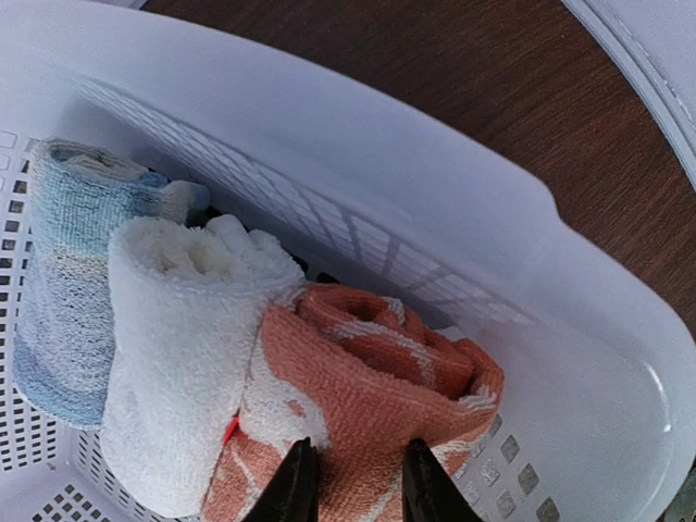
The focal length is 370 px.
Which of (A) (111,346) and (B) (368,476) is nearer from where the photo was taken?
(B) (368,476)

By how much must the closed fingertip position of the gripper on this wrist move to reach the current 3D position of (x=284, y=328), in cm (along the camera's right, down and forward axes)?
(-2.0, -3.6, 0.2)

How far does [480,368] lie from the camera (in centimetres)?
10.6

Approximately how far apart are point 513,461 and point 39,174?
17.8 centimetres

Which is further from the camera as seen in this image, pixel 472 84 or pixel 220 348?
pixel 472 84

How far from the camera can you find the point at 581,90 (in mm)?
138

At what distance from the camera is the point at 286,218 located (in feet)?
0.451

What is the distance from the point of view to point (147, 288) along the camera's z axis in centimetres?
9.2

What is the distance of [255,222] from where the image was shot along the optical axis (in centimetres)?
15.7

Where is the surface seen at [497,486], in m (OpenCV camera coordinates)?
(0.042, 0.066, 0.087)

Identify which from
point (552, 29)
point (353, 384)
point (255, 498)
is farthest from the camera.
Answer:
point (552, 29)

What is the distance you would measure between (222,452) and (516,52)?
0.212 m

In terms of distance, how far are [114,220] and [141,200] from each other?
12mm

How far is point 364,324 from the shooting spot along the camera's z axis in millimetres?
101

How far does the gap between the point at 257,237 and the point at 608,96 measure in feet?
0.569

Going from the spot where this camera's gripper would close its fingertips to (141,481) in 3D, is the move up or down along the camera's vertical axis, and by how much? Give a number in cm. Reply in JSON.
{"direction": "down", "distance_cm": 3.8}

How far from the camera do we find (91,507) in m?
0.192

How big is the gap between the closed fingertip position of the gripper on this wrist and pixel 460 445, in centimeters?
2.9

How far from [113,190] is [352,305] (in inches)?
3.55

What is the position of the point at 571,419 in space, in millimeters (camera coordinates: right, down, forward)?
(53, 39, 73)

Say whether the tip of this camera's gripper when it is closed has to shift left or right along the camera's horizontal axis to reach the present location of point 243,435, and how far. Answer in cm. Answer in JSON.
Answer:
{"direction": "left", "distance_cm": 4.1}

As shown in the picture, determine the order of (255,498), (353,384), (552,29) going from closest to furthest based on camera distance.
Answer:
1. (353,384)
2. (255,498)
3. (552,29)

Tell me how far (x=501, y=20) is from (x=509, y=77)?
1.25 inches

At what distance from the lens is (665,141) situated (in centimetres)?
13.1

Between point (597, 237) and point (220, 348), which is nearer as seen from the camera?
point (220, 348)

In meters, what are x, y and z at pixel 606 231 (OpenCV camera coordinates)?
(0.116, -0.013, 0.142)

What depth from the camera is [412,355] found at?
3.86 inches
